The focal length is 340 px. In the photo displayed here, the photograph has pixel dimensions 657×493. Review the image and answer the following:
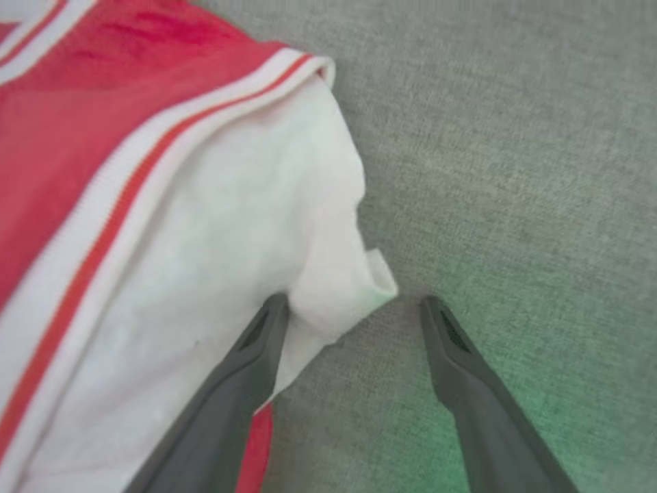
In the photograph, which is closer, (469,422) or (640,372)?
(469,422)

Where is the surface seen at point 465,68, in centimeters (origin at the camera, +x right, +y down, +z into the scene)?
(4.6, -6.0, 11.1)

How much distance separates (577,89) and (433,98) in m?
0.048

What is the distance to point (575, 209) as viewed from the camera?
103 mm

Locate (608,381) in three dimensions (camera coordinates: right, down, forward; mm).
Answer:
(89, 43, 100)

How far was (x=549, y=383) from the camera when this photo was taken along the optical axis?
4.04 inches

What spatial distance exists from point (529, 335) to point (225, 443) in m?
0.093

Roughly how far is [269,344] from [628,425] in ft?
0.379

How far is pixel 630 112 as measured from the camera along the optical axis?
0.334 ft

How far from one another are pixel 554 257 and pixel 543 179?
26 millimetres

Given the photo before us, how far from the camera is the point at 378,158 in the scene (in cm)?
11.3

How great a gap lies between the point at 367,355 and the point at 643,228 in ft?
0.322

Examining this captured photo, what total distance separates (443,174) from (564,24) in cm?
6.7

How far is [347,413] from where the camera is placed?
113mm

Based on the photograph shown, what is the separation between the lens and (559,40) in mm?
106

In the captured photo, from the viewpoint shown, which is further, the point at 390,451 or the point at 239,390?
the point at 390,451

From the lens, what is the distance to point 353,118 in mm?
116

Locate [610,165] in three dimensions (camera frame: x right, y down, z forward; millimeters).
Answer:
(91, -26, 102)

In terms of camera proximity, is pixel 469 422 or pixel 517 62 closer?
pixel 469 422

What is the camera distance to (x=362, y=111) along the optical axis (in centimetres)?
11.5

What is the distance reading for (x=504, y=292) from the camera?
4.16 inches
